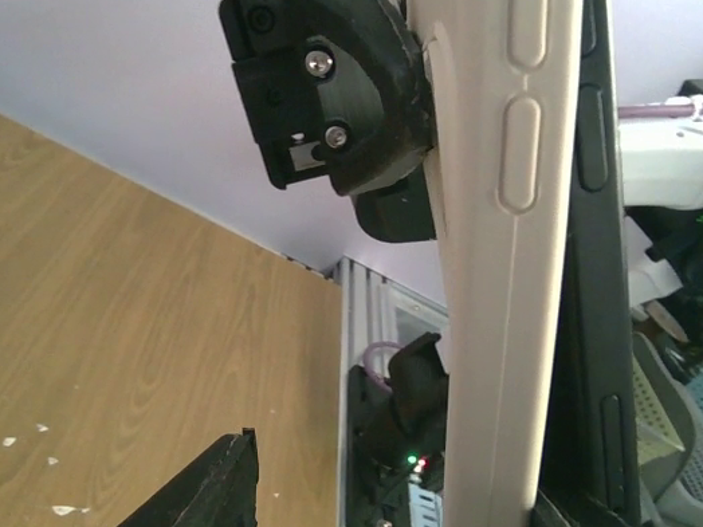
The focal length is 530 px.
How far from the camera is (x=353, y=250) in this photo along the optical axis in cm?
78.5

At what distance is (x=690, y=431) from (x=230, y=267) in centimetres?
78.0

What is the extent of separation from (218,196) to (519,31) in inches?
27.50

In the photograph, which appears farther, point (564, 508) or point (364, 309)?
point (364, 309)

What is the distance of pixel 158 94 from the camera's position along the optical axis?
0.642 metres

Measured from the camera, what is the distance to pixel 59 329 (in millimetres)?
448

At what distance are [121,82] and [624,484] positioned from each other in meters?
0.683

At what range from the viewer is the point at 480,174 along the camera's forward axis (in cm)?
6.2

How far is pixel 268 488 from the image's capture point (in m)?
0.457

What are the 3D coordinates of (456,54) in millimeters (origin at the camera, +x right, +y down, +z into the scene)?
(13, -26, 65)

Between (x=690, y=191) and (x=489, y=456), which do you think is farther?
(x=690, y=191)

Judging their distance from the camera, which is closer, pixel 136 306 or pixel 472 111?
pixel 472 111

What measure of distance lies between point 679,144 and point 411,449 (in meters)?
0.335

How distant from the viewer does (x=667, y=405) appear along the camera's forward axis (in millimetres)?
880

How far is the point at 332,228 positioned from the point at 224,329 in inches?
10.20

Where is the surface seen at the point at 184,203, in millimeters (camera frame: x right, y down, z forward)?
(-228, -82, 727)

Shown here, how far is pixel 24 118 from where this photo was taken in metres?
0.654

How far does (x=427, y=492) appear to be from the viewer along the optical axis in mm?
557

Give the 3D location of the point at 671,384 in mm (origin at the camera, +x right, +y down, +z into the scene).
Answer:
(562, 212, 900)

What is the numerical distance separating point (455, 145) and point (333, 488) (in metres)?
0.487

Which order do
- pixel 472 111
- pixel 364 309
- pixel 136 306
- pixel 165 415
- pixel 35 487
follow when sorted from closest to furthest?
pixel 472 111, pixel 35 487, pixel 165 415, pixel 136 306, pixel 364 309

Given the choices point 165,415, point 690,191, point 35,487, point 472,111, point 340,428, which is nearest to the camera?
point 472,111

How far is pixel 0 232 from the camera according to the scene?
1.577 ft
